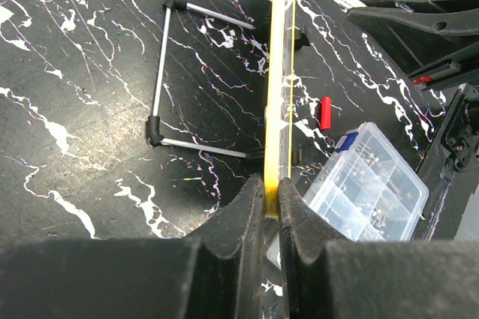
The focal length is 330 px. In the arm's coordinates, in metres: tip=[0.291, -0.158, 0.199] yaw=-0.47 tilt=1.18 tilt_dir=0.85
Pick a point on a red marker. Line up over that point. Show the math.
Red marker: at (324, 124)
Spot straight below the gripper: (172, 199)
Error right in the image ≈ 0.175 m
Error up in the image ≈ 0.097 m
Image right, in the arm's axes = (cos(yaw), sin(yaw)) = (cos(-0.47), sin(-0.47)) = (0.892, -0.453)
Image up, in the arm's axes = (-sin(yaw), cos(yaw)) = (0.453, 0.892)
Move = error right × image right + error up × image up = 0.175 × (0.892, -0.453) + 0.097 × (0.453, 0.892) = (0.200, 0.007) m
New position = tip + move = (0.291, -0.158) + (0.200, 0.007) = (0.491, -0.151) m
Length of the move = √(0.200² + 0.007²) = 0.200 m
Lined up before the move (within 0.02 m)? 0.200 ≥ 0.02, so no
